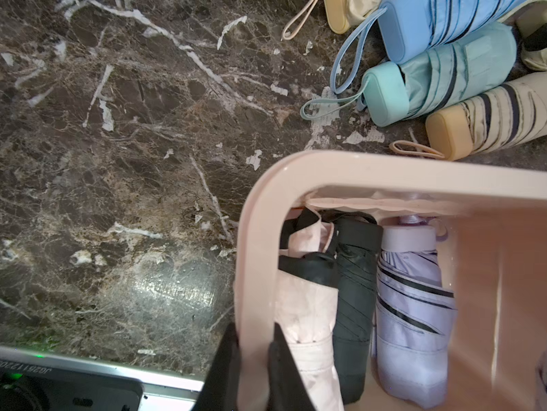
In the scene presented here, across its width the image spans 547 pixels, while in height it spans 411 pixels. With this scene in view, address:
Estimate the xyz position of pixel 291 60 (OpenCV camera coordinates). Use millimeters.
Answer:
(16, -135, 232)

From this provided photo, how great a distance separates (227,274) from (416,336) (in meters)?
0.17

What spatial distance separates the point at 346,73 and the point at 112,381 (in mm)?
355

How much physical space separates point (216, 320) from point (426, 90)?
11.27 inches

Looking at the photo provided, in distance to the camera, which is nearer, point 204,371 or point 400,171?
point 400,171

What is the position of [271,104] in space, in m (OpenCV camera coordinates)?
(-0.003, -0.093, 0.228)

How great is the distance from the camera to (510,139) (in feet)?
0.84

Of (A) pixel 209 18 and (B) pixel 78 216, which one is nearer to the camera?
(B) pixel 78 216

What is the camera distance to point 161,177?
0.661 ft

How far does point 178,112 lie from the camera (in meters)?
0.20

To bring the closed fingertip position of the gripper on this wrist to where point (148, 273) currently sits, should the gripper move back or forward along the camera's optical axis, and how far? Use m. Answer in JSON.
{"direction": "forward", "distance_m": 0.105}

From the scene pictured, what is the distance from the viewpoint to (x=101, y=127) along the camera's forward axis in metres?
0.19

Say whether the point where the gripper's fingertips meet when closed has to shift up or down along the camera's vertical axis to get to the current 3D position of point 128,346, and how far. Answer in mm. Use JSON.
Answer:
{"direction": "down", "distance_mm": 69}

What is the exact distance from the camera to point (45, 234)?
0.582 ft

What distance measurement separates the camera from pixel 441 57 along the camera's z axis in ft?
0.75

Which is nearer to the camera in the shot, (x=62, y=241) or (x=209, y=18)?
(x=62, y=241)

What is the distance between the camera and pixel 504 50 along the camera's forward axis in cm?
24.7

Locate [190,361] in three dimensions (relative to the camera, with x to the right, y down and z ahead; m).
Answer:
(-0.079, 0.138, 0.212)

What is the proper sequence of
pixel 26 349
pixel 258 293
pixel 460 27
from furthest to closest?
pixel 460 27, pixel 26 349, pixel 258 293

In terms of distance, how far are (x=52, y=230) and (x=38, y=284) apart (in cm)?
4.4

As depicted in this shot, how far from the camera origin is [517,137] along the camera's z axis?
10.09 inches

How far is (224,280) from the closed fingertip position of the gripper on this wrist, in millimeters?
131

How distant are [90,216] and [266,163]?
0.538 ft

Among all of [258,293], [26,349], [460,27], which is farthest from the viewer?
[460,27]

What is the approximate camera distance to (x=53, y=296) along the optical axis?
7.09 inches

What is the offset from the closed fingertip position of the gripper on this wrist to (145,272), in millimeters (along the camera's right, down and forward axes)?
(-109, 7, 104)

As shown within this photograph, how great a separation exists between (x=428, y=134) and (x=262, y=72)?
19.5 cm
